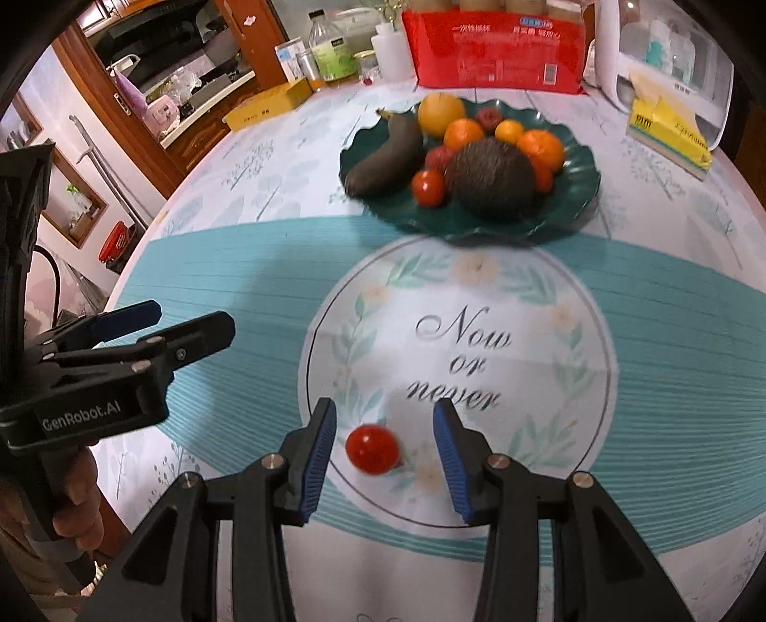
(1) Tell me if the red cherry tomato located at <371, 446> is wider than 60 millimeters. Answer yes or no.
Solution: No
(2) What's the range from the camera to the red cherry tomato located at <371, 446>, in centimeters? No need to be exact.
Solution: Approximately 14 centimeters
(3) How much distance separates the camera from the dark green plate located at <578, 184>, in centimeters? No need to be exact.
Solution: Approximately 18 centimeters
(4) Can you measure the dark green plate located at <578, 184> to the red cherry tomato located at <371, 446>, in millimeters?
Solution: Approximately 248 millimeters
